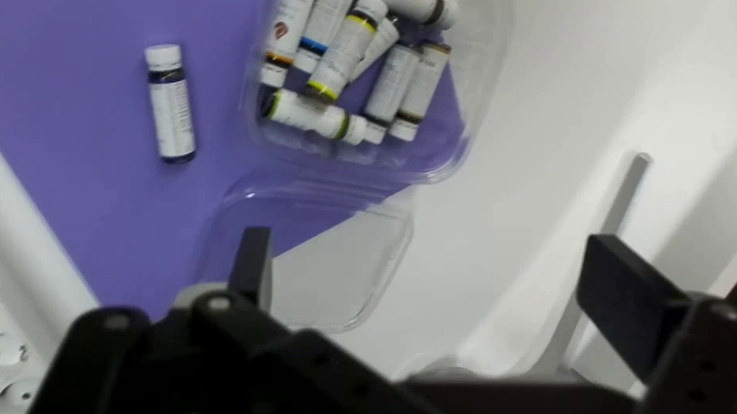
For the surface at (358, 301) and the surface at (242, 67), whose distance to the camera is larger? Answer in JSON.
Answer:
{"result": "surface at (358, 301)"}
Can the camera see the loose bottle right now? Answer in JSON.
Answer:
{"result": true}
